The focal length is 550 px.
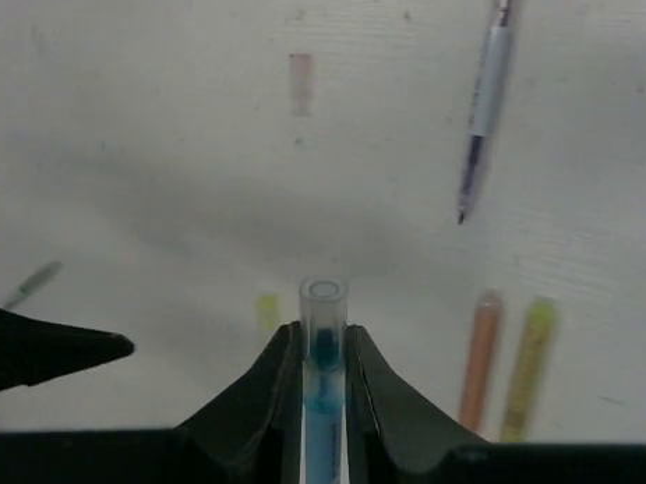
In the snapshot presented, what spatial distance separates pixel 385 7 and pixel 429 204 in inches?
3.86

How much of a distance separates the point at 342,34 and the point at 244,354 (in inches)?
8.42

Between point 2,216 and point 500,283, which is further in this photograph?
point 2,216

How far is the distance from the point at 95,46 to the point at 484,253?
0.278 metres

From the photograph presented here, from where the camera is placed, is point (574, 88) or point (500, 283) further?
point (500, 283)

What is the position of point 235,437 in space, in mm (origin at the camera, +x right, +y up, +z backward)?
(-12, -27, -77)

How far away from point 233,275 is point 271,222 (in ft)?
0.164

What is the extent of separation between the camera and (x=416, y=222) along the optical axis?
0.284 metres

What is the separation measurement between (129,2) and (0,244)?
260 millimetres

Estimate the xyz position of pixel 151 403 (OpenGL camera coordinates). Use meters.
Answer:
(-0.135, -0.127, -0.435)

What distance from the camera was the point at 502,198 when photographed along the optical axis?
0.259 metres

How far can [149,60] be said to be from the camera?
0.337m

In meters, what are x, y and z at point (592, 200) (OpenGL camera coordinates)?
(0.120, 0.019, -0.241)

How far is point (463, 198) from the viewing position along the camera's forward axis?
0.267m

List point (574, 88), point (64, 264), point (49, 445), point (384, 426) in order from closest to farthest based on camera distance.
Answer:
point (49, 445) < point (384, 426) < point (574, 88) < point (64, 264)

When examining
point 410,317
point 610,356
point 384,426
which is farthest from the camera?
point 410,317

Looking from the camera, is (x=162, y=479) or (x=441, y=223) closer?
(x=162, y=479)

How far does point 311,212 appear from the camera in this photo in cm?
31.3

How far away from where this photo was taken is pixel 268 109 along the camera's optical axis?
1.007 ft

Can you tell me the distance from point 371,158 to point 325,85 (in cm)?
4.5

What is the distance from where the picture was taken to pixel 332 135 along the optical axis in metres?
0.292

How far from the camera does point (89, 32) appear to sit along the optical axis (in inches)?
13.95

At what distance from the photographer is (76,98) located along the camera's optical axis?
1.241ft
